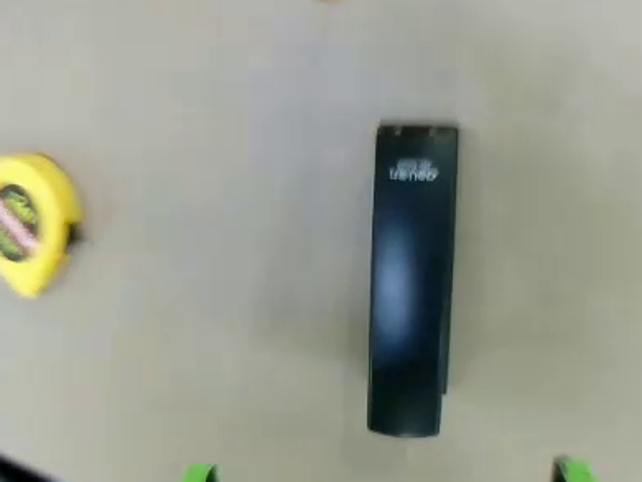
- I'd like the distance from the camera to the black stapler seen at column 414, row 278.
1: 20.8 cm
2: 11.2 cm
- 1: 20.8 cm
- Does a 1.3 cm opening suffice to grasp the black stapler seen at column 414, row 278 across its width?
1: No
2: Yes
- 1: No
- Estimate the distance that separates the yellow-and-black tape measure seen at column 20, row 222 and the black stapler seen at column 414, row 278.
1: 18.6 cm
2: 8.5 cm
- 1: 18.6 cm
- How long is the black stapler seen at column 414, row 278, measured along its longest visible side?
1: 1.4 cm
2: 11.3 cm
3: 2.8 cm
4: 5.6 cm
- 2: 11.3 cm
- Can you tell how far the yellow-and-black tape measure seen at column 20, row 222 is from the camera?
1: 24.4 cm
2: 14.3 cm
- 1: 24.4 cm
